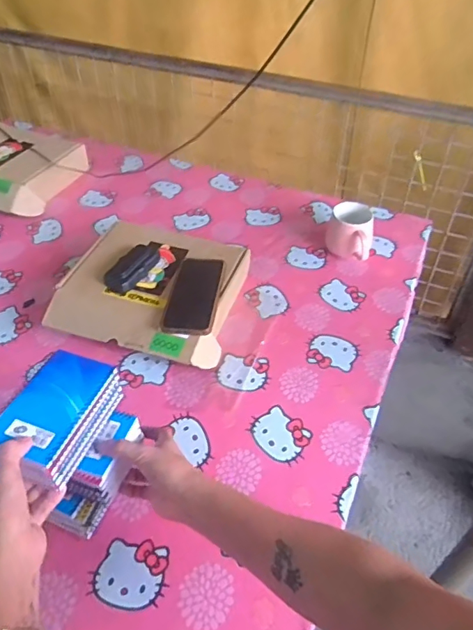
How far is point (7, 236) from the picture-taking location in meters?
1.064

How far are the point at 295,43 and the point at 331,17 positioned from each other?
110 mm

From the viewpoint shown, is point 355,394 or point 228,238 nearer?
point 355,394

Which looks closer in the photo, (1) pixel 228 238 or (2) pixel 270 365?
(2) pixel 270 365

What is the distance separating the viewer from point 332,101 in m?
1.098

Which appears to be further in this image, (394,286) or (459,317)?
(459,317)

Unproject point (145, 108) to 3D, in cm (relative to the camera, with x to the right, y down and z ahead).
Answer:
(-24.5, -55.9, 130.6)

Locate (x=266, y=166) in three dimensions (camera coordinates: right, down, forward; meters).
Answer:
(0.085, -0.416, 1.349)

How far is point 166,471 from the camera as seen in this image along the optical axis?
0.536m

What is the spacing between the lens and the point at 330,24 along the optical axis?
1.231 metres

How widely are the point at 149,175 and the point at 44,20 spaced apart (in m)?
0.779

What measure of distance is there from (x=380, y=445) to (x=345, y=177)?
3.178 ft

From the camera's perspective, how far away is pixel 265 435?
0.717m

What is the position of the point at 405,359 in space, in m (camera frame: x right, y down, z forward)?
(0.530, 0.138, 1.510)

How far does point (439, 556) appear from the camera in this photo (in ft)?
4.938

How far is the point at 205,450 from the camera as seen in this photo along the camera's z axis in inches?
27.70

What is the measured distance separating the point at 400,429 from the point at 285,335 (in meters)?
1.054

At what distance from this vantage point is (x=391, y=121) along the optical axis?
104.9 centimetres

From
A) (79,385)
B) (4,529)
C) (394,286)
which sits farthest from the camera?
(394,286)

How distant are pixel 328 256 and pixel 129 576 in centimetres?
66.7

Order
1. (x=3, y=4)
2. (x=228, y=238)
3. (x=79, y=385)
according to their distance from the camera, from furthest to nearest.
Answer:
(x=3, y=4)
(x=228, y=238)
(x=79, y=385)

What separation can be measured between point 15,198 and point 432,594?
1.065 m

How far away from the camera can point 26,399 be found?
55.3 centimetres
